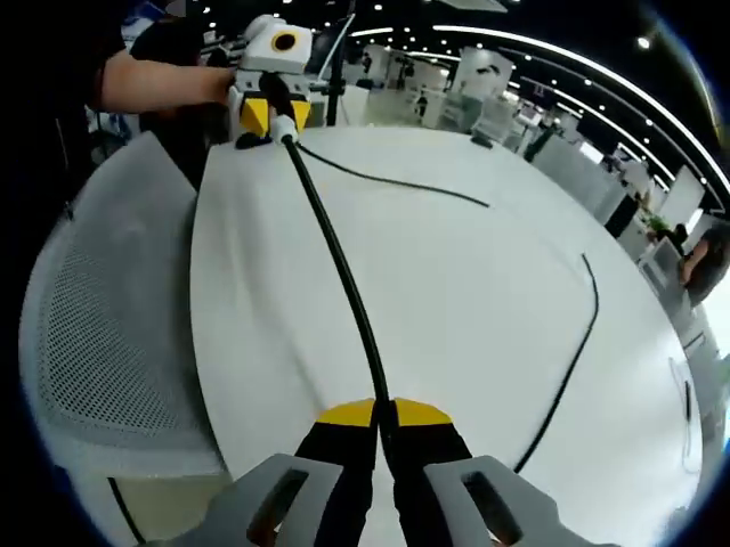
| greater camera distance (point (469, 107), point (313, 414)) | point (469, 107) |
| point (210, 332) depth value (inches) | 7 |
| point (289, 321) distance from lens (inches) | 8 |
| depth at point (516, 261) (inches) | 13 |
